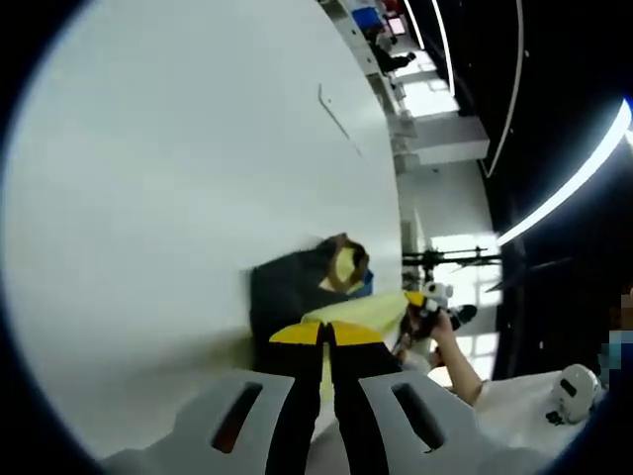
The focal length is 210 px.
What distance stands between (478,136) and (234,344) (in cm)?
488.3

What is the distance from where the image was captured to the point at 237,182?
16.5 centimetres

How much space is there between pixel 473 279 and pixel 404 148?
3.194 m

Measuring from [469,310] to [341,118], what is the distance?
2.538 meters

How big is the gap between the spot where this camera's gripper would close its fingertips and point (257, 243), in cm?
9.0

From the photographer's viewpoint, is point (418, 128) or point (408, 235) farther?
point (418, 128)

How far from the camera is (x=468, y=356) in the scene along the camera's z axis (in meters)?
3.396

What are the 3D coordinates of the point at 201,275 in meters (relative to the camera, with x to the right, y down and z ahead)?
(-0.087, 0.029, 0.127)

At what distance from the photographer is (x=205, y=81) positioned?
0.126 m

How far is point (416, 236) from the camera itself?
2214 millimetres

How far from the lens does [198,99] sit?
0.123m

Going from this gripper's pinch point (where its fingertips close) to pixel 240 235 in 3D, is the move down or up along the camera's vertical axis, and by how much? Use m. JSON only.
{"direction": "up", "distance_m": 0.049}

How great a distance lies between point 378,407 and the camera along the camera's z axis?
0.042 m

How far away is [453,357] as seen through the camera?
1.307 ft

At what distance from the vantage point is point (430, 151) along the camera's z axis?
3.710 metres

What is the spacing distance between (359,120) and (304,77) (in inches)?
11.39

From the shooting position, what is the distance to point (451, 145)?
134.96 inches

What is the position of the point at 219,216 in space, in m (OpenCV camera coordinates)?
(-0.081, -0.013, 0.147)

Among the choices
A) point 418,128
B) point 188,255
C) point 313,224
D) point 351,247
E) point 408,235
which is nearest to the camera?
point 188,255

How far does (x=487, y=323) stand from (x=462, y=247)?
1922 mm

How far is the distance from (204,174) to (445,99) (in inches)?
246.00

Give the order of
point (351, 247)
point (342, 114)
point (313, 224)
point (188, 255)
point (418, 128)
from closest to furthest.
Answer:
point (188, 255) → point (313, 224) → point (351, 247) → point (342, 114) → point (418, 128)

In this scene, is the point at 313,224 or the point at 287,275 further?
the point at 313,224

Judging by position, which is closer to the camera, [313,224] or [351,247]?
[313,224]

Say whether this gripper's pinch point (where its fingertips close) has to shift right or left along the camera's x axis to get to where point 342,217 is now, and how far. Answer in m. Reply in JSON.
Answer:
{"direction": "right", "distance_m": 0.033}

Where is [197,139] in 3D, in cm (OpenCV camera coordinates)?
(-9.8, -7.2, 12.8)

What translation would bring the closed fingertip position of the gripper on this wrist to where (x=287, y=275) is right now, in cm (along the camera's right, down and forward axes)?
(-3.0, -1.3, 5.8)
